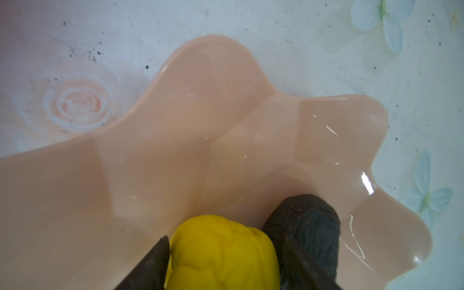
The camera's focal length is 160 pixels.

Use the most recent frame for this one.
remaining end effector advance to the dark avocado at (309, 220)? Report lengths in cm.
approx. 0.7cm

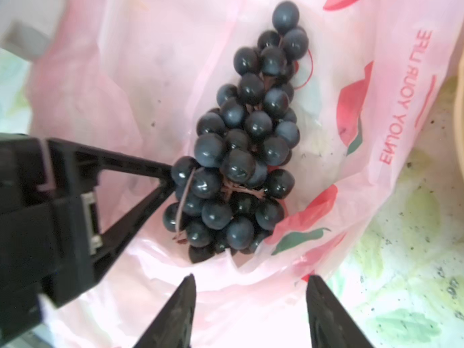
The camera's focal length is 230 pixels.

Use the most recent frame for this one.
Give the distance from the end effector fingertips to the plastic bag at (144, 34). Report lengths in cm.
approx. 21.1cm

